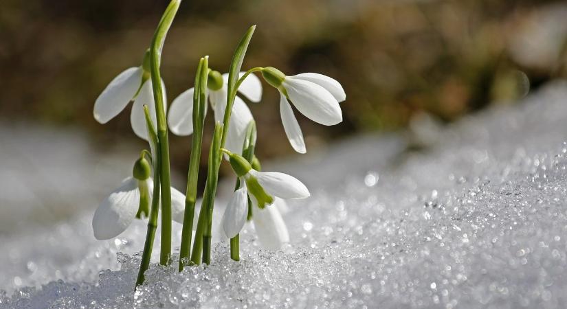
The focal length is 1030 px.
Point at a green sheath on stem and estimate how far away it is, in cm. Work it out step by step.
Location: (194, 160)
Edges: (181, 269), (206, 57)
Span in pixels = sqrt((206 - 181)^2 + (269 - 57)^2) = 213 px
Physical span ≈ 7.2 cm
Depth = focal length * physical span / span in pixels = 1030 * 7.2 / 213 = 34.8 cm
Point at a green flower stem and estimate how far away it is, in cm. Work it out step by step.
Location: (214, 176)
Edges: (197, 262), (253, 25)
Span in pixels = sqrt((253 - 197)^2 + (262 - 25)^2) = 244 px
Physical span ≈ 8.2 cm
Depth = focal length * physical span / span in pixels = 1030 * 8.2 / 244 = 34.6 cm
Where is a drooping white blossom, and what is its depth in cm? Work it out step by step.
Location: (128, 208)
Edges: (93, 220), (179, 191)
Span in pixels = sqrt((179 - 93)^2 + (220 - 191)^2) = 91 px
Physical span ≈ 3.0 cm
Depth = focal length * physical span / span in pixels = 1030 * 3.0 / 91 = 34.0 cm
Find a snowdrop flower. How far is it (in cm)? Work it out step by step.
Location: (260, 202)
Edges: (245, 158), (268, 248)
Span in pixels = sqrt((268 - 245)^2 + (248 - 158)^2) = 93 px
Physical span ≈ 3.0 cm
Depth = focal length * physical span / span in pixels = 1030 * 3.0 / 93 = 33.2 cm
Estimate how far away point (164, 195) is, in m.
0.35
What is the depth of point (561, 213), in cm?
34.4
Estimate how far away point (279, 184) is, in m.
0.33
